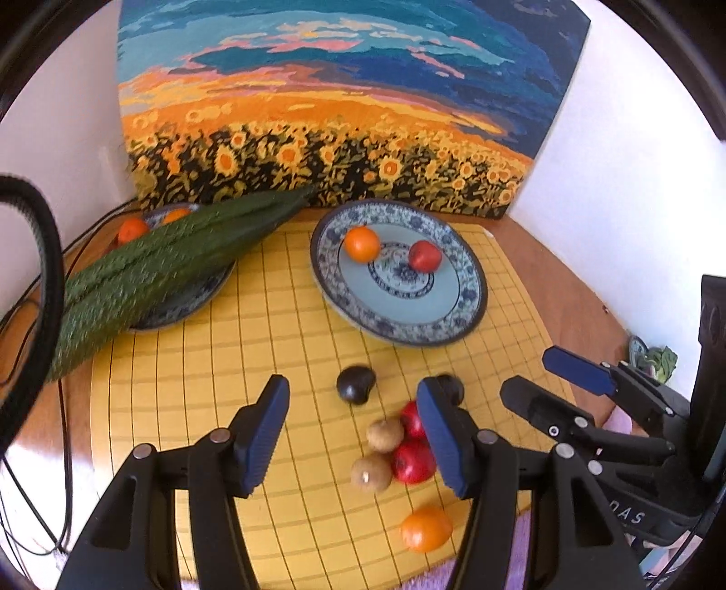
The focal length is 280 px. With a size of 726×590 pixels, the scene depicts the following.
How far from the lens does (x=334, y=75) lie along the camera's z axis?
17.8 centimetres

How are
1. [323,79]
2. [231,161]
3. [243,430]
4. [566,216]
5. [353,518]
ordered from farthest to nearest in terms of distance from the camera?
[566,216]
[231,161]
[323,79]
[353,518]
[243,430]

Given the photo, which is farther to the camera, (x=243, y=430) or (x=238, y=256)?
(x=238, y=256)

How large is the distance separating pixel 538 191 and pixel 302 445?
46.3 cm

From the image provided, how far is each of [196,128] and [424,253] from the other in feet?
0.796

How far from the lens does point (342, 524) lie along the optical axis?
14.4 cm

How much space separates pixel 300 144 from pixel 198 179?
0.107 meters

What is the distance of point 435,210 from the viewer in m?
0.342

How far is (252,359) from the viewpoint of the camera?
19.3 centimetres

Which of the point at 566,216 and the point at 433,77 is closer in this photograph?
the point at 433,77

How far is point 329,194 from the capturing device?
0.942 ft

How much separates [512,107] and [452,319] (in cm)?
26.7

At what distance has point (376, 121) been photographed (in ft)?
0.741

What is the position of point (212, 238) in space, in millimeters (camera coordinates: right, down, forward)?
(-102, -53, 182)

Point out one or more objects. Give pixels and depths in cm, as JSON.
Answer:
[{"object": "sunflower painting", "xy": [345, 114], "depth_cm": 21.4}, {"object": "long green bitter gourd", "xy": [159, 277], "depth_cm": 15.6}, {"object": "orange", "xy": [425, 529], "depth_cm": 12.7}, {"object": "red fruit", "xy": [425, 255], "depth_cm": 24.5}, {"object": "blue-patterned plate", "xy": [454, 327], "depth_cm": 23.0}, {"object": "dark fruit", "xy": [355, 385], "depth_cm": 17.7}]

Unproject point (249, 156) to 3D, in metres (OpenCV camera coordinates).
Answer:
(-0.097, -0.146, 0.224)

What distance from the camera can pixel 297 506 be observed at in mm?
146

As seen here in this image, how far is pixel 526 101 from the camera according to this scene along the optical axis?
21.2 cm
